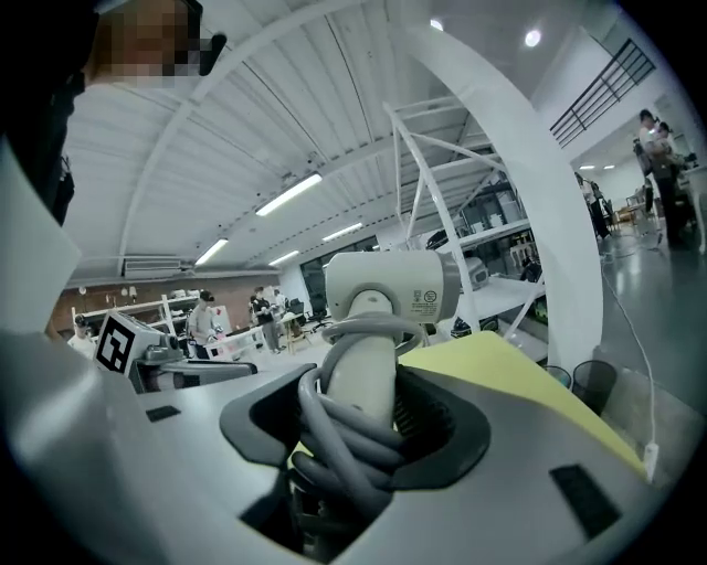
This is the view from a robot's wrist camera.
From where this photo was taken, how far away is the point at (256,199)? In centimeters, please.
~253.5 cm.
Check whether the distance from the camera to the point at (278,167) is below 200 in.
Yes.
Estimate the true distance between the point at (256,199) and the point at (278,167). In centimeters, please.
~83.0 cm.
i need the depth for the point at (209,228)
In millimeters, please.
~2663 mm.
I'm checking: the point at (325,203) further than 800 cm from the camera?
No.
